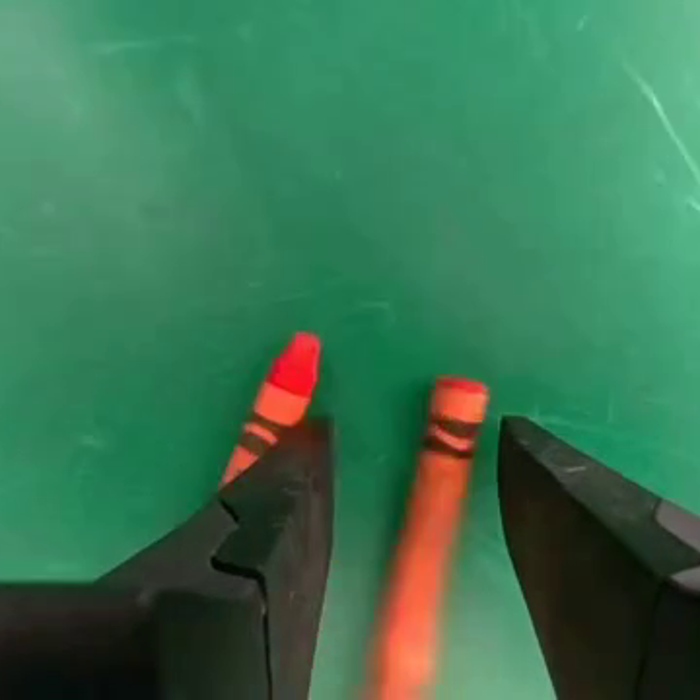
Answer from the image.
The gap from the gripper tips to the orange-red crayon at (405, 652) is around 3.7 cm.
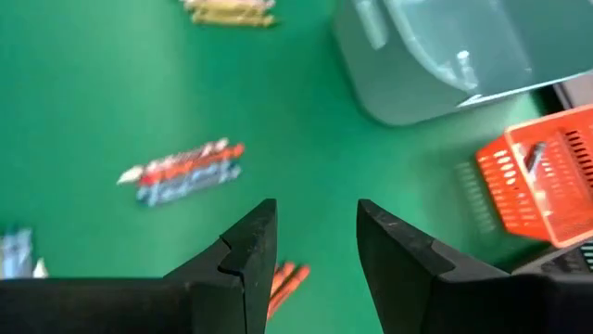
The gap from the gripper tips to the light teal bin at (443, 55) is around 32.8 cm.
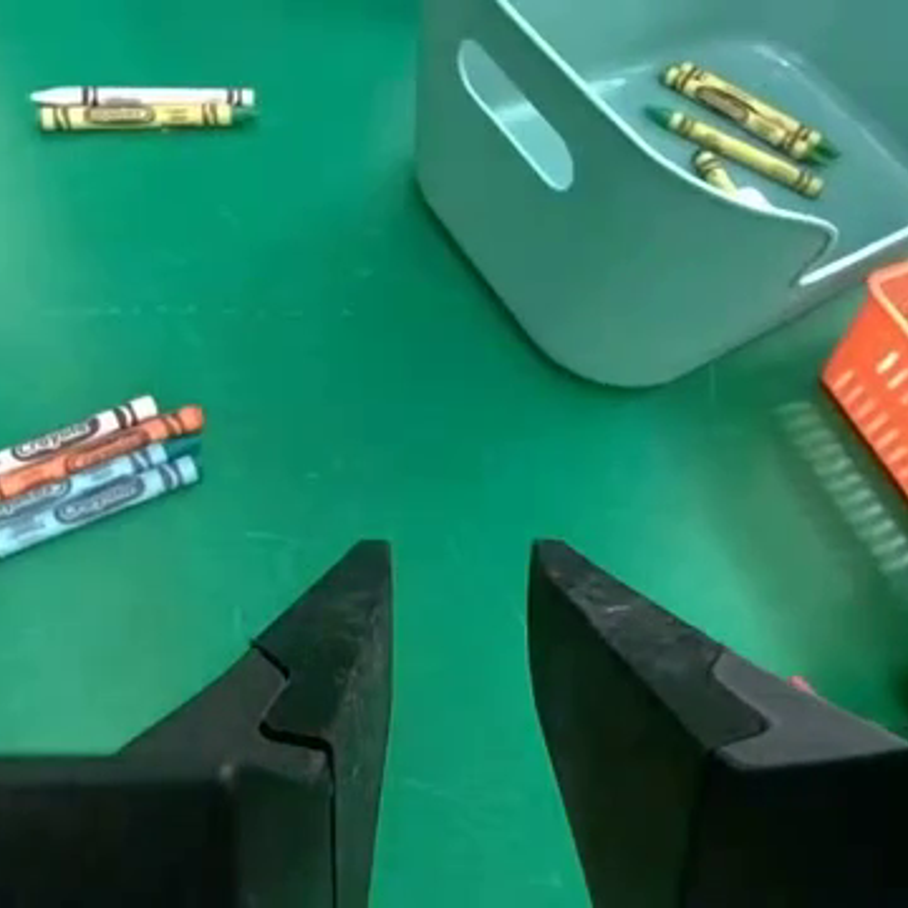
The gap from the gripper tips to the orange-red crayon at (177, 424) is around 19.5 cm.
